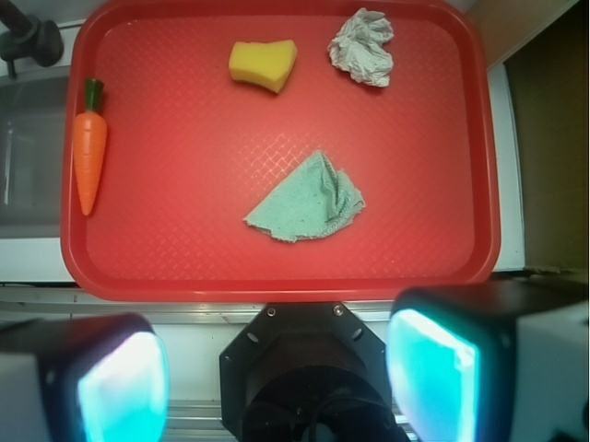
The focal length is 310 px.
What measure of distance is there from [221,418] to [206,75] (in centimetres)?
31.8

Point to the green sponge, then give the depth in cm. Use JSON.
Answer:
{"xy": [264, 64], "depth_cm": 26.7}

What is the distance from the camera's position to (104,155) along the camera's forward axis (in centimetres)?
28.9

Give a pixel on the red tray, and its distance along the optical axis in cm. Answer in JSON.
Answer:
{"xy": [461, 267], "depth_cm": 28.7}

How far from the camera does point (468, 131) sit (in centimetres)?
29.6

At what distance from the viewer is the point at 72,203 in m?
0.268

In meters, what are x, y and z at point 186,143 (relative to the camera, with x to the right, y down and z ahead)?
(-0.090, -0.080, 0.291)

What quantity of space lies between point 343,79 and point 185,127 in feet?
0.533

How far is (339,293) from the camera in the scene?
0.882 feet

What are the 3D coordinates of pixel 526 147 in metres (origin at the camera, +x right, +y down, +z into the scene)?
(0.252, -0.079, 0.290)

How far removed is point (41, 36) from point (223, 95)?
189mm

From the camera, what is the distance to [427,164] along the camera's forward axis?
294 millimetres

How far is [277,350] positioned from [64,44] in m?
0.376

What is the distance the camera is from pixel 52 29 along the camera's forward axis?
0.277 m

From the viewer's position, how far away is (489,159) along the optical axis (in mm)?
281

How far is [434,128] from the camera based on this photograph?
11.66 inches
